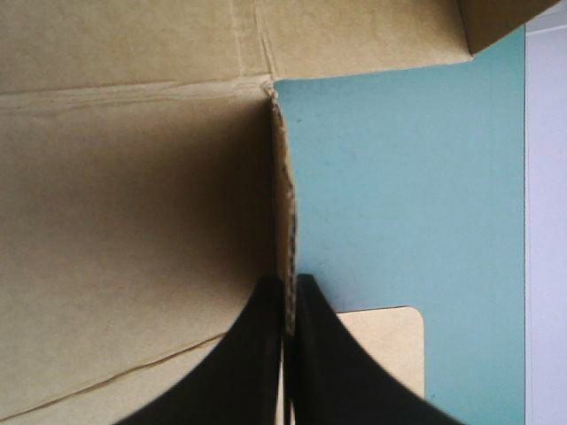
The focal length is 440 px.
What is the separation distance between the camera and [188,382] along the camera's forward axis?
0.233 ft

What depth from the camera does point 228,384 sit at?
0.070 metres

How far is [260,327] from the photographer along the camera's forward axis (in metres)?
0.090

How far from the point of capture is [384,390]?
69 millimetres

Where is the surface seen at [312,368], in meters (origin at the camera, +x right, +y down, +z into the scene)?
(0.005, 0.031, 0.076)

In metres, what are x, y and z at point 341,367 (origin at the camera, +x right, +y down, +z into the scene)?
(0.010, 0.030, 0.076)

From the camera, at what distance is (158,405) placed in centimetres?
6.4

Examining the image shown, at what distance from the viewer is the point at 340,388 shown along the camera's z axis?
69mm

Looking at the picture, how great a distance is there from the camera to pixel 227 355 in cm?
8.0

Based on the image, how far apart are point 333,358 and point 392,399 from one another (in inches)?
0.60

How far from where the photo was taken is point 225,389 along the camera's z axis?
6.8 cm

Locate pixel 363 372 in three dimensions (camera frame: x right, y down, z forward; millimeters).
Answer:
(14, 31, 75)

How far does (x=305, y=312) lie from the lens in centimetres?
9.7
